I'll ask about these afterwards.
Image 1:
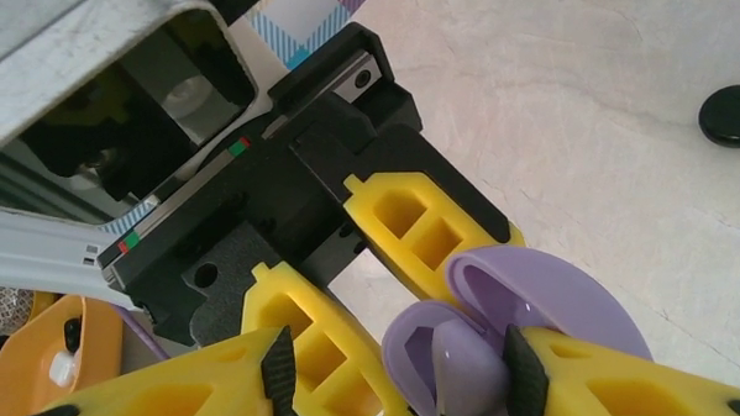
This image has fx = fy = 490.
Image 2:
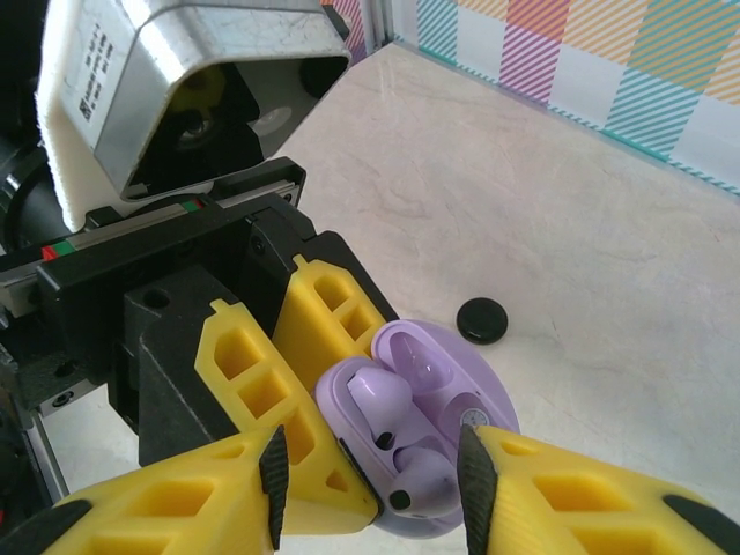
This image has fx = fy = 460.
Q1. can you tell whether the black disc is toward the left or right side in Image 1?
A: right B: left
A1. A

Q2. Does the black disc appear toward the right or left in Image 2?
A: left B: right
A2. B

